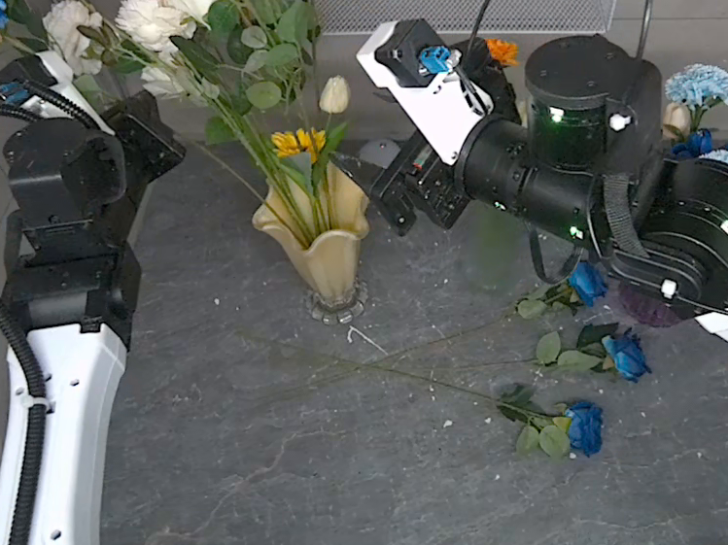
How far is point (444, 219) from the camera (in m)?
0.491
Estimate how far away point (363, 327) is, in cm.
100.0
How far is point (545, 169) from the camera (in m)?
0.404
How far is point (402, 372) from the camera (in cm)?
95.4
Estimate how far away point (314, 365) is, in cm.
96.5
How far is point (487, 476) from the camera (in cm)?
87.2
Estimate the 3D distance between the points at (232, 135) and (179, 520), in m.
0.460
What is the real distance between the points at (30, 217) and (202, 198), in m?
0.659
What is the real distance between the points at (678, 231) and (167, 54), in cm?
58.6
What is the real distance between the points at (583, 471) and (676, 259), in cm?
57.8
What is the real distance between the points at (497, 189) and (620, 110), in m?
0.112
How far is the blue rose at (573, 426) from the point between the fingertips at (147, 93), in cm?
61.5
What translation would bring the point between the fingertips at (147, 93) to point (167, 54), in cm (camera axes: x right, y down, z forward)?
0.0, -4.9, 5.3
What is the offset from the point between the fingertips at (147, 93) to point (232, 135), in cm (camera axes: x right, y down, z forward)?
5.5, 3.2, 10.2
